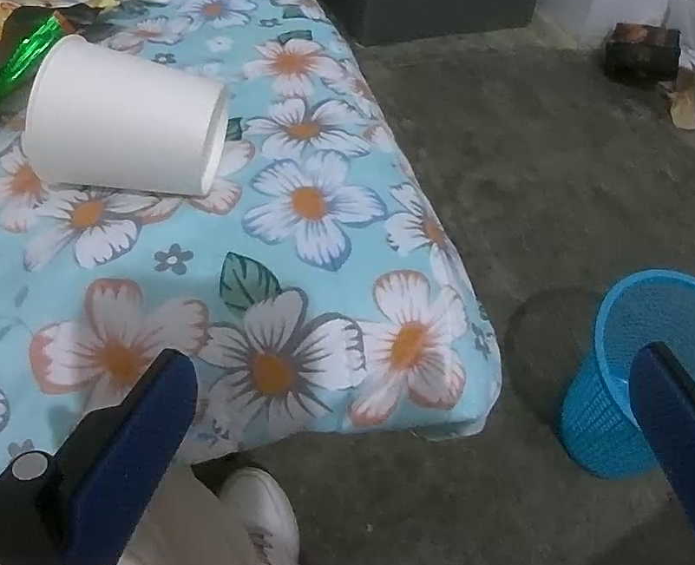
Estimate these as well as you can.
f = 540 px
From where this photo was taken, how far away is the spot at <147, 34>, in cm? A rough figure will do.
34
From where this photo was taken, how far away is the spot at <357, 312>, in cm? A rough figure will do.
22
From where this photo was taken, how far away is the spot at <43, 412>, in cm? A rough figure will do.
19
From where this photo was taken, how far away is the spot at <457, 15>, in cm? A rough figure will do.
128
